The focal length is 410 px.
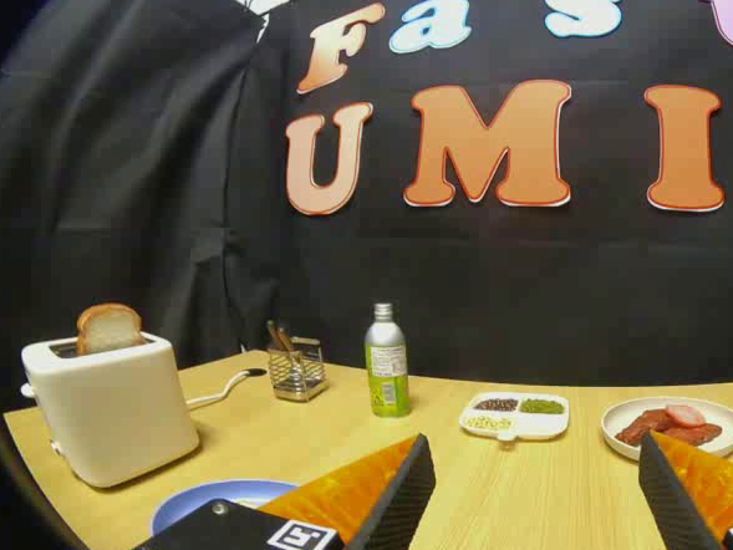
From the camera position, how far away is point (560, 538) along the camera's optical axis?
27.0 centimetres

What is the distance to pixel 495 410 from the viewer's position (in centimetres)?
58.5

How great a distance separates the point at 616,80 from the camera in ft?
2.097

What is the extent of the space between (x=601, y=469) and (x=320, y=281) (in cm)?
87.8

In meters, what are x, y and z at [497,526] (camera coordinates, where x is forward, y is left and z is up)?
(0.312, -0.095, -0.282)

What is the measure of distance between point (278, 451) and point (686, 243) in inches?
32.35

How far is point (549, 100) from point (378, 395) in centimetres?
73.5

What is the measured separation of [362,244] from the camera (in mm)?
1024

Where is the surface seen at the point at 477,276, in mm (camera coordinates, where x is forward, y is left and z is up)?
(853, -237, -5)

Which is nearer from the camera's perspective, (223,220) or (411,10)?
(411,10)

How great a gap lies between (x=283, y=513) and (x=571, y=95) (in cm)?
89.8

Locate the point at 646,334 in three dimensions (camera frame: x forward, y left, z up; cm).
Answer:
(65.5, -53.8, -14.1)

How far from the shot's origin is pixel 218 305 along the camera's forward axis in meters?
1.259

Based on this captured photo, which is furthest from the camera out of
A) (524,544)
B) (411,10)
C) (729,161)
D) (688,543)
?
(411,10)

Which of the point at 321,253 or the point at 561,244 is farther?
the point at 321,253

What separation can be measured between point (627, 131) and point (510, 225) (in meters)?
0.337

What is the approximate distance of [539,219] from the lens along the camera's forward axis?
2.510ft

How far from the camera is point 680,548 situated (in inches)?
2.37

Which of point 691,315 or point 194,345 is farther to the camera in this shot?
point 194,345

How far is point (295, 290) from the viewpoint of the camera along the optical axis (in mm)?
1196

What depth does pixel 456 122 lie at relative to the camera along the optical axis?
848mm

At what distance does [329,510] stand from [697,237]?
2.666 feet

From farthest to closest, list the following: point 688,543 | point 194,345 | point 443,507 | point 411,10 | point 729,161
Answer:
point 194,345
point 411,10
point 729,161
point 443,507
point 688,543
